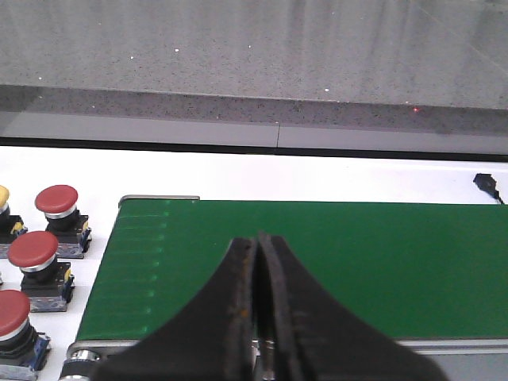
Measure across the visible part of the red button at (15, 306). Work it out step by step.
Real size ≈ 3.0 cm
Endpoints: (15, 290), (15, 330)
Apparent size = 330 - 290 = 40 px
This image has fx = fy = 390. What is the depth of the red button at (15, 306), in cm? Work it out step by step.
Depth = focal length · real size / apparent size = 390 · 3.0 / 40 = 29.2 cm
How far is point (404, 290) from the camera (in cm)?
32.6
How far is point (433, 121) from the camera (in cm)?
56.5
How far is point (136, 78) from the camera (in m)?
0.550
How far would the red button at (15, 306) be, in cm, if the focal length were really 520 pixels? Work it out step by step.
Depth = focal length · real size / apparent size = 520 · 3.0 / 40 = 39.0 cm
